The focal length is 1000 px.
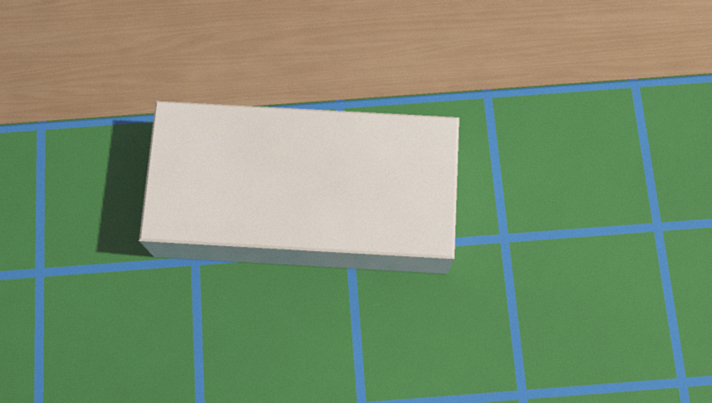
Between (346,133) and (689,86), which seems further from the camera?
(689,86)

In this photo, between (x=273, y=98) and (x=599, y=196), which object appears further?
(x=273, y=98)

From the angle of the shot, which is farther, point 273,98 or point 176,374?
point 273,98

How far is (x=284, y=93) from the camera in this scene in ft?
4.215

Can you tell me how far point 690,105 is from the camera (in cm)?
38.4

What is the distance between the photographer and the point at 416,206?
0.345 metres

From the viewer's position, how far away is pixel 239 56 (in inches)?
51.12

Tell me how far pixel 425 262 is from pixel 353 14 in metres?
1.001

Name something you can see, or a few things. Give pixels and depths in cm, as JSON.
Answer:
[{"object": "box", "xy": [301, 187], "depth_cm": 34.7}]

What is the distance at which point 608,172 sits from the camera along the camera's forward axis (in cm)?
37.7

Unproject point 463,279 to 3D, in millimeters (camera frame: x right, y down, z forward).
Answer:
(39, 28, 367)

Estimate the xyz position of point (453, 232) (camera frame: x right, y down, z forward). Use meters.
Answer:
(0.033, 0.010, 0.343)

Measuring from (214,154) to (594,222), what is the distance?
141 mm

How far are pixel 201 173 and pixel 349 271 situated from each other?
6.5 centimetres

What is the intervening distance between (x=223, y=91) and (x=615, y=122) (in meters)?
0.949

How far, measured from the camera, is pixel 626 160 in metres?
0.378

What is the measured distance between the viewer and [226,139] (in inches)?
13.85

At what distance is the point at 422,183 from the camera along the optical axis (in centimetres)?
34.7
